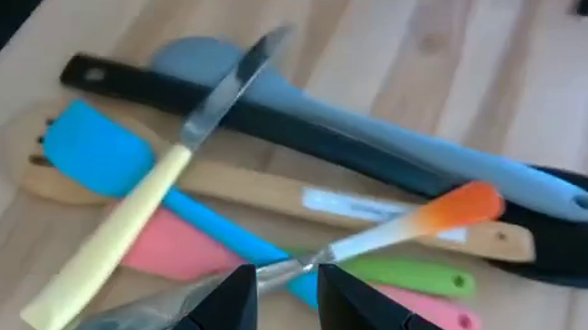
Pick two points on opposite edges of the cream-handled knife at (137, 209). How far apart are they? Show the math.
Real size ≈ 21.8 cm
Edges: (36, 329), (279, 44)
Size in pixels = sqrt((279 - 36)^2 + (329 - 44)^2) = 375 px
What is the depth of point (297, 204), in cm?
21.5
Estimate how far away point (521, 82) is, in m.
0.274
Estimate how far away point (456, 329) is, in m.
0.208
